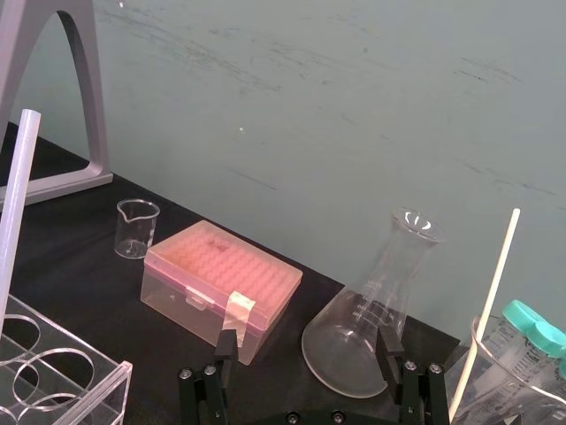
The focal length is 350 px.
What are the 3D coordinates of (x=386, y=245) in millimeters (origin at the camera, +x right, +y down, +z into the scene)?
(76, 21, 268)

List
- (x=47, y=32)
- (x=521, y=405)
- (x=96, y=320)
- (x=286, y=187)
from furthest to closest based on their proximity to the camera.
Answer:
(x=47, y=32) → (x=286, y=187) → (x=96, y=320) → (x=521, y=405)

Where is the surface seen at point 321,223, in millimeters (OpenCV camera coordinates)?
(70, 11, 697)

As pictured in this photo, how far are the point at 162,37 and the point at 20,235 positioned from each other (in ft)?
1.684

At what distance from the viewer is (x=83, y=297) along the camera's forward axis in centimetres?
28.7

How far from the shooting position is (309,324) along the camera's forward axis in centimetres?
32.0

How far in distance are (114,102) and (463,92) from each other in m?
0.699

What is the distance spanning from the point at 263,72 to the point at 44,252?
473 millimetres

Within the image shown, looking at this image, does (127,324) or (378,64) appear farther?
(378,64)

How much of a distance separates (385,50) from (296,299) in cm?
43.2

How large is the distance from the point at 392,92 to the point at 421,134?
0.085 m

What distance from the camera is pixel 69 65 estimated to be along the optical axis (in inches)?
30.19

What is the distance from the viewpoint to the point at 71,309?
10.80 inches

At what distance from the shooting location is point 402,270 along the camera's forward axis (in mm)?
262

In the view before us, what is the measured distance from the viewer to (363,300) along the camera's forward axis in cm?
27.5

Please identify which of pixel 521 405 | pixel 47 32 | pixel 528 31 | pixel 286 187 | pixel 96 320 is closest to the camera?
pixel 521 405

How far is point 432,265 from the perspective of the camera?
649mm

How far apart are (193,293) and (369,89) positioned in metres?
0.472

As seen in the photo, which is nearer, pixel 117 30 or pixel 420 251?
pixel 420 251

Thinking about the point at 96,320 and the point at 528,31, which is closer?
the point at 96,320

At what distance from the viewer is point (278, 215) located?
72.5 cm

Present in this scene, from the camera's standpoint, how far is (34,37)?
30.1cm

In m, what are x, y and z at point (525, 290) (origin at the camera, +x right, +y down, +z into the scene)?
(0.421, 0.128, 0.607)
